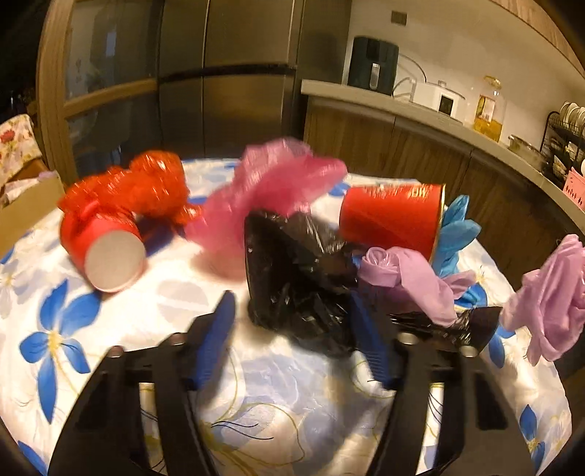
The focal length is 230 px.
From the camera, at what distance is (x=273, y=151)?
141 mm

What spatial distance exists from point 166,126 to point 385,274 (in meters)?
1.171

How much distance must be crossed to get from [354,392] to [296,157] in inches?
6.13

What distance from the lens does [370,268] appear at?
11.5cm

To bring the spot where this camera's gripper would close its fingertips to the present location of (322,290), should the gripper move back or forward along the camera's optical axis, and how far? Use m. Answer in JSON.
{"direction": "back", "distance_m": 0.022}

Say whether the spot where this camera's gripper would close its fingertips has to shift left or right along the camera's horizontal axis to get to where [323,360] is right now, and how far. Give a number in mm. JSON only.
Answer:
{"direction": "right", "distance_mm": 20}

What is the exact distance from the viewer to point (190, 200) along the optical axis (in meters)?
0.239

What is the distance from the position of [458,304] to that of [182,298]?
23.0 centimetres

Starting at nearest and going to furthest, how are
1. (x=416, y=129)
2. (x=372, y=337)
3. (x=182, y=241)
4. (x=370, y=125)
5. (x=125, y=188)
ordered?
(x=372, y=337), (x=125, y=188), (x=182, y=241), (x=416, y=129), (x=370, y=125)

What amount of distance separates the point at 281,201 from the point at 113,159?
1.170 meters

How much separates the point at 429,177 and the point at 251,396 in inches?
32.24

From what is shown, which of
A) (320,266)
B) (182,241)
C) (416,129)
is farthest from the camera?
(416,129)

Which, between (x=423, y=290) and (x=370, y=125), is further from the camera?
(x=370, y=125)

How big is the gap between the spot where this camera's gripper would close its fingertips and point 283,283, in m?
0.022

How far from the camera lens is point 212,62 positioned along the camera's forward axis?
611mm

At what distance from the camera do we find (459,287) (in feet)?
0.355

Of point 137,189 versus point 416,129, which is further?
point 416,129

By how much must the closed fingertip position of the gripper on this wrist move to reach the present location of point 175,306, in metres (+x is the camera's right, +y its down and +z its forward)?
(-0.078, 0.011, 0.004)

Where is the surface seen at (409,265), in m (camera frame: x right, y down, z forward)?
(0.066, 0.015, 0.114)

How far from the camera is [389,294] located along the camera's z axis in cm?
11.4

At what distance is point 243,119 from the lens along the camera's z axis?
71.4 cm

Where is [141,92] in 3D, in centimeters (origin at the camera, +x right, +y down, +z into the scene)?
(-73.0, -71.8, 74.2)

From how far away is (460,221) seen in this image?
0.124m

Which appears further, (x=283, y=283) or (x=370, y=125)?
(x=370, y=125)

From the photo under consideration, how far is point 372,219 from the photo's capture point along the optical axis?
16.3cm

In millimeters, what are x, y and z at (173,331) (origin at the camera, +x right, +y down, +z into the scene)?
(-75, 58, 121)

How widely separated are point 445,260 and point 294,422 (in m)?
0.153
